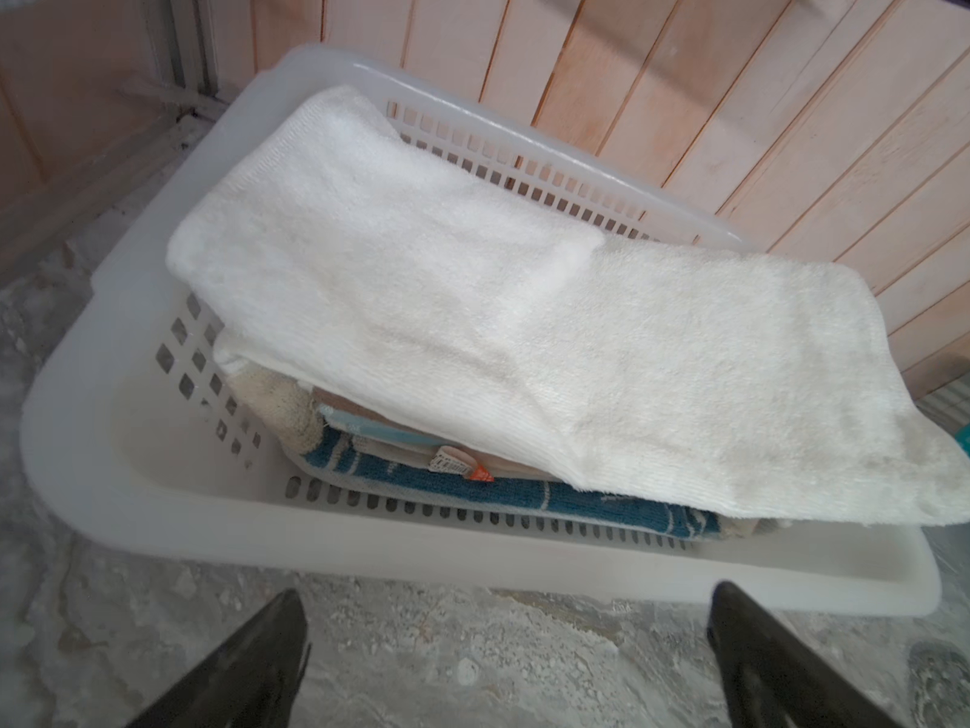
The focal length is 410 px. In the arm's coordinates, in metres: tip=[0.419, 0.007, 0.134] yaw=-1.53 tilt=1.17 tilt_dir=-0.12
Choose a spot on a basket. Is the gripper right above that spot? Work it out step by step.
Basket: at (140, 411)
Where the gripper would land: (405, 665)
Error right in the image ≈ -0.098 m
Error up in the image ≈ 0.045 m
Image right, in the arm's axes = (cos(yaw), sin(yaw)) = (cos(-1.53), sin(-1.53)) = (0.041, -0.999)
Image up, in the arm's axes = (-sin(yaw), cos(yaw)) = (0.999, 0.041)
Move = error right × image right + error up × image up = -0.098 × (0.041, -0.999) + 0.045 × (0.999, 0.041) = (0.041, 0.100) m
Target = tip + move = (0.419, 0.007) + (0.041, 0.100) = (0.460, 0.107) m
Distance to move = √(0.041² + 0.100²) = 0.108 m
Lined up (within 0.02 m)? 0.108 ≥ 0.02, so no
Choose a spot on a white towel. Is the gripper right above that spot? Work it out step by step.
White towel: at (694, 377)
Where the gripper would land: (405, 665)
Error right in the image ≈ 0.123 m
Error up in the image ≈ 0.117 m
Image right, in the arm's axes = (cos(yaw), sin(yaw)) = (cos(-1.53), sin(-1.53)) = (0.041, -0.999)
Image up, in the arm's axes = (-sin(yaw), cos(yaw)) = (0.999, 0.041)
Move = error right × image right + error up × image up = 0.123 × (0.041, -0.999) + 0.117 × (0.999, 0.041) = (0.122, -0.118) m
Target = tip + move = (0.419, 0.007) + (0.122, -0.118) = (0.541, -0.111) m
Distance to move = √(0.122² + (-0.118)²) = 0.170 m
Lined up (within 0.02 m)? 0.170 ≥ 0.02, so no
